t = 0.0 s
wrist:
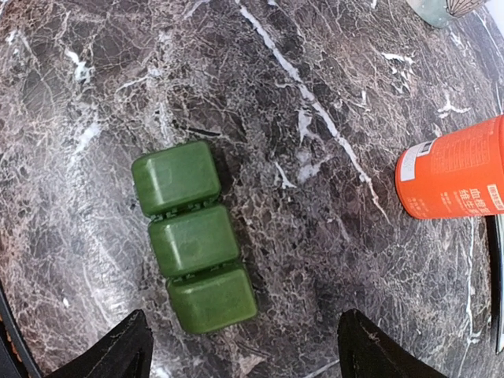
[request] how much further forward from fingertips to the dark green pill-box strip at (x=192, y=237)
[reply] approx. 2.8 cm
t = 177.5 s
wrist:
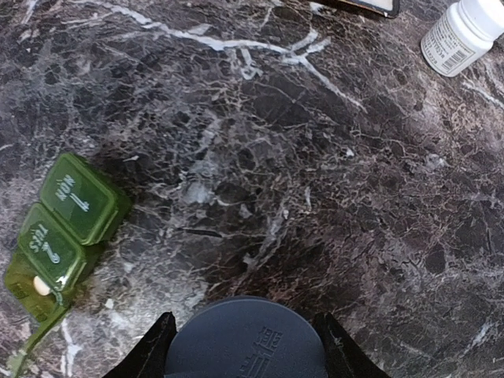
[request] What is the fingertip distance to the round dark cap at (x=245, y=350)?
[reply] approx. 1.9 cm
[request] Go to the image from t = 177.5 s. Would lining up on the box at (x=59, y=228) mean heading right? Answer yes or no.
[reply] no
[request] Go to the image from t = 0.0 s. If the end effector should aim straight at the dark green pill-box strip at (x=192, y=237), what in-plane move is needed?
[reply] 2.2 cm to the left / 2.2 cm up
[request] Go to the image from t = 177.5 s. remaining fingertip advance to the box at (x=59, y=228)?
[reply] approx. 2.2 cm
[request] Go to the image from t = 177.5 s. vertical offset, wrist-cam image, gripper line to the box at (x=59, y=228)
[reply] 2.7 cm up
